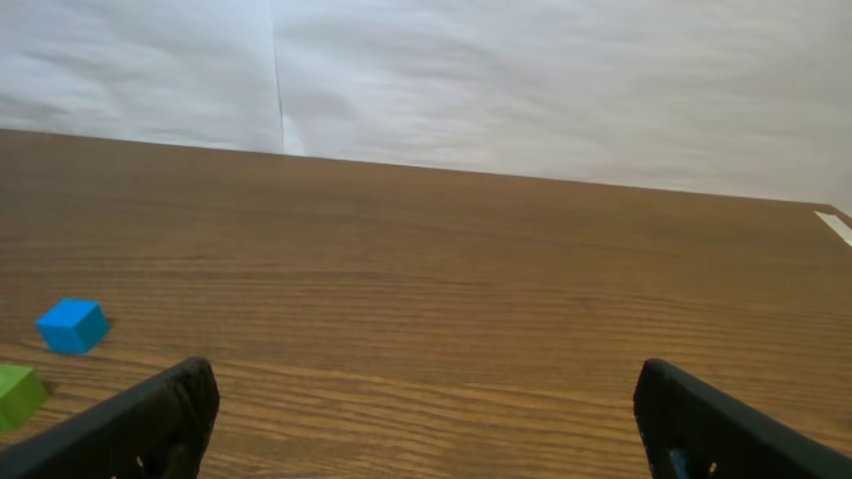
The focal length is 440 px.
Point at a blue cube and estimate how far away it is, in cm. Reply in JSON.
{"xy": [71, 326], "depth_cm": 29.5}
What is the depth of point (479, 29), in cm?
52.4
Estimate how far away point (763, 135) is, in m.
0.567
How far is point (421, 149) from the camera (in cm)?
61.3
